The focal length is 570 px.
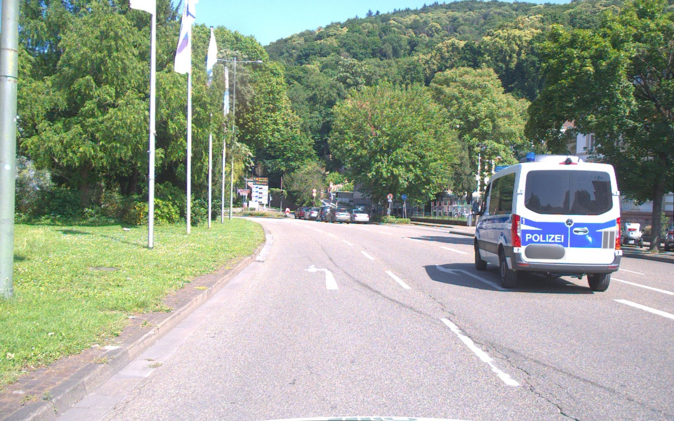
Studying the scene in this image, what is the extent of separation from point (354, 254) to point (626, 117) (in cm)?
1405

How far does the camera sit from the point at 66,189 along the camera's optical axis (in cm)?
2748

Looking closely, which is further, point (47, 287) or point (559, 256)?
point (559, 256)

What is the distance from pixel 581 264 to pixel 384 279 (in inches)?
158

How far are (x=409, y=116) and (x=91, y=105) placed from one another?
133ft

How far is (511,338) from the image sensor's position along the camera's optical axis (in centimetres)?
654

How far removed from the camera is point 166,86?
25.4 meters

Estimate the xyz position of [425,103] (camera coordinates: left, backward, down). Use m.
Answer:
(-9.51, -64.56, -11.25)

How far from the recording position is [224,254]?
48.9 ft

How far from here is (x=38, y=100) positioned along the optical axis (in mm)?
24276

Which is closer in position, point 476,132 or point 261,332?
point 261,332

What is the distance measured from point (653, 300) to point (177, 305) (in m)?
7.98

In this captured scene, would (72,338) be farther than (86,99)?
No

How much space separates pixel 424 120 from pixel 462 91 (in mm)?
12719

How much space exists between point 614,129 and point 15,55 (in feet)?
72.0

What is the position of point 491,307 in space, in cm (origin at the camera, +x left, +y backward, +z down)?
(-232, -881, 148)

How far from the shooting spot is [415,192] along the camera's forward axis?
6217 cm

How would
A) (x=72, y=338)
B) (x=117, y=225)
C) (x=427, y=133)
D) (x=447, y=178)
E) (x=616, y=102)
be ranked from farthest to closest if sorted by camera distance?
(x=447, y=178) > (x=427, y=133) > (x=117, y=225) > (x=616, y=102) > (x=72, y=338)

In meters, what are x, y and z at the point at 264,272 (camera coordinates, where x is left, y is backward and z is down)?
(1.82, -13.31, 1.46)

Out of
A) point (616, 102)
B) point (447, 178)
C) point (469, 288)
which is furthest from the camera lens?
point (447, 178)

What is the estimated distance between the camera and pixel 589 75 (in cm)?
2211

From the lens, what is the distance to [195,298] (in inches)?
336

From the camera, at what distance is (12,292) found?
22.8ft
